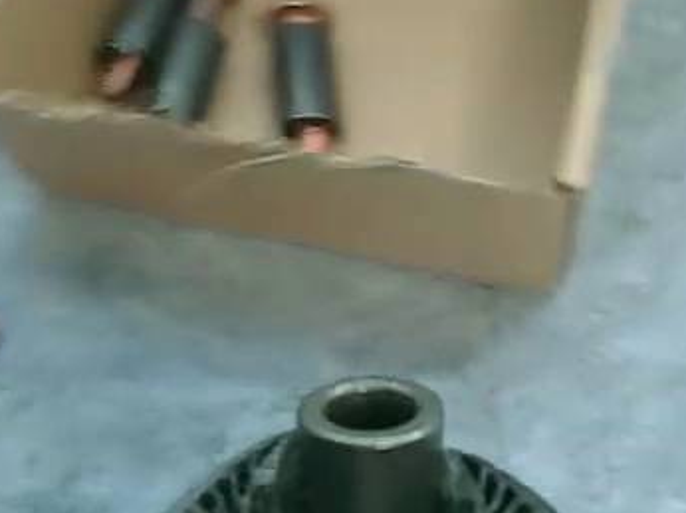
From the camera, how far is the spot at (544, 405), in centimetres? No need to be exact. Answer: 22 cm.
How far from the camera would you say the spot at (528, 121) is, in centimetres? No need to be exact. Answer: 26 cm.
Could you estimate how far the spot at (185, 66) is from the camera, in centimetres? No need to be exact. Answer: 27 cm.
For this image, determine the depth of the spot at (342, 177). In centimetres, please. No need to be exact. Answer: 21 cm.
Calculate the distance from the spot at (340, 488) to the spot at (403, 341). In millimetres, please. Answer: 125 mm.
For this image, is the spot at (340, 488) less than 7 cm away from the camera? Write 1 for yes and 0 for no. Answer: 0
